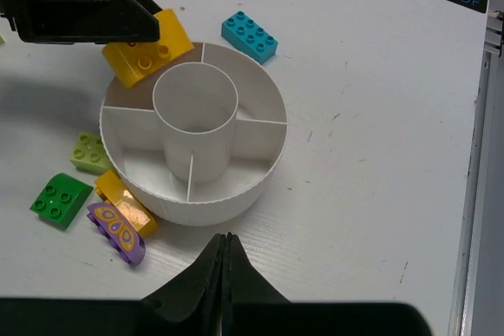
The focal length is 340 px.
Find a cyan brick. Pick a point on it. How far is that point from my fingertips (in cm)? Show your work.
Where the fingertips would meet: at (226, 242), depth ≈ 14.9 cm
Cyan brick: at (249, 36), depth ≈ 39.1 cm
Ahead = object depth − fingertip depth = 39.1 − 14.9 = 24.2 cm
Right of the fingertips ≈ 1.7 cm
Down from the fingertips ≈ -21.2 cm
Total distance = √(ahead² + right² + down²) = √(24.2² + 1.7² + (-21.2)²) = 32.2 cm
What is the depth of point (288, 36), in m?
0.425
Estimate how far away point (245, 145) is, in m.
0.303
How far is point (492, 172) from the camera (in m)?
0.412
